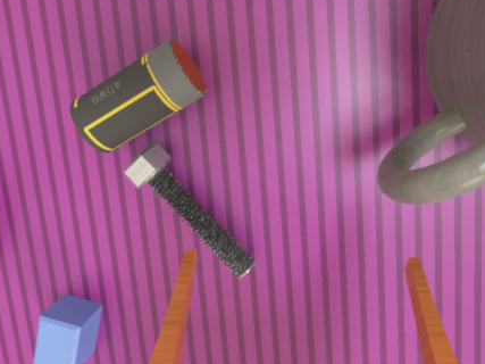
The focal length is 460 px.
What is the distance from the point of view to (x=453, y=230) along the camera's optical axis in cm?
19.5

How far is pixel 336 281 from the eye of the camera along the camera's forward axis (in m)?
0.209

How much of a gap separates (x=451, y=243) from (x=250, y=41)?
0.124 m

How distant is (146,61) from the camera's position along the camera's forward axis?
0.582 ft

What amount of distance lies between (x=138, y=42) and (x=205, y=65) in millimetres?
31

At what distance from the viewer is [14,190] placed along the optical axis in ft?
0.737

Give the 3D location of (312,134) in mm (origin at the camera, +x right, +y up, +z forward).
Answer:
(30, 21, 196)

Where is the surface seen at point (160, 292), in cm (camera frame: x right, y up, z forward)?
(-3.9, -5.3, 22.4)

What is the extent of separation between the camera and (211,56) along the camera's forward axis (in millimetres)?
195

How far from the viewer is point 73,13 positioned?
201mm

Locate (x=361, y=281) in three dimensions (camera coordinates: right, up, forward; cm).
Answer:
(5.4, -4.5, 20.7)

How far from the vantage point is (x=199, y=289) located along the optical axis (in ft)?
0.723

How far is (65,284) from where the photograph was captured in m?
0.232

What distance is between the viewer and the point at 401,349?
21.1 centimetres
